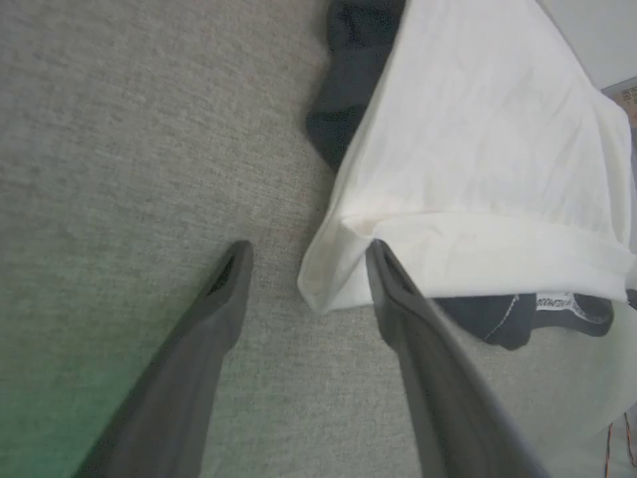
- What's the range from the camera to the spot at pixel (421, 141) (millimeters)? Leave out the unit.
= 166
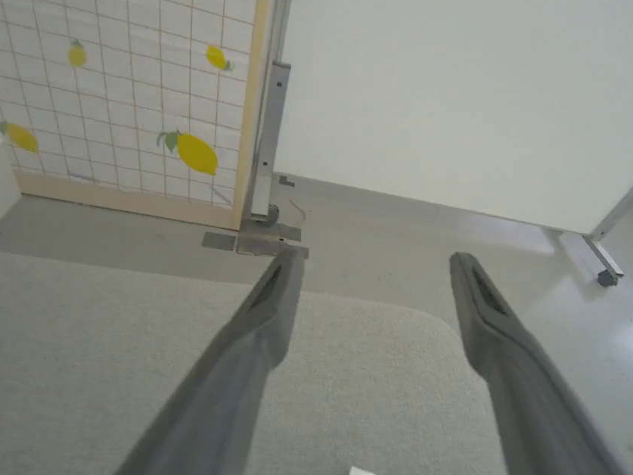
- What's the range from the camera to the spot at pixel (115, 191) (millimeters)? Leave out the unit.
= 880
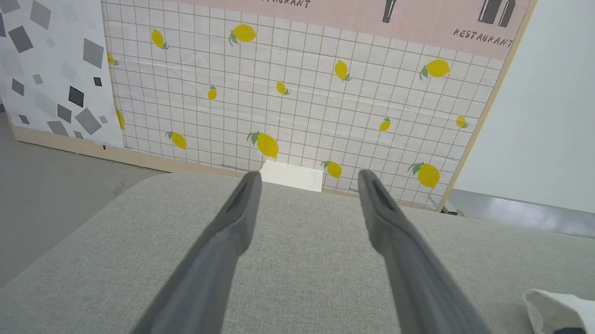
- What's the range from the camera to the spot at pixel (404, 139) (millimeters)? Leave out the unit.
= 852
